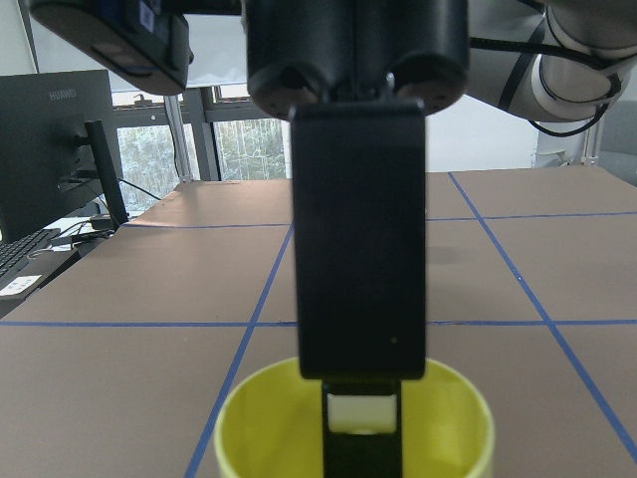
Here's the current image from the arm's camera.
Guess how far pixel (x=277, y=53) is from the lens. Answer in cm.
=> 13.5 centimeters or so.
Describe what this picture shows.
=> A black gripper finger reaches down in front of a round yellow object on a brown tabletop marked with a grid of blue lines, with robot arm parts above, a monitor and keyboard on the left, and windows behind.
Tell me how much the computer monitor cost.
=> The photo can't show what the monitor cost, so I can't tell.
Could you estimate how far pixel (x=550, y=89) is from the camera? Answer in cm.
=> I'd say 36.8 centimeters.
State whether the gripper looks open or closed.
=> Can't tell for sure from this side-on view
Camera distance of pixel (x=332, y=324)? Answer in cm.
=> Close to 10.8 centimeters.
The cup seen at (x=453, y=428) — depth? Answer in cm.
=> 13.5 centimeters, roughly.
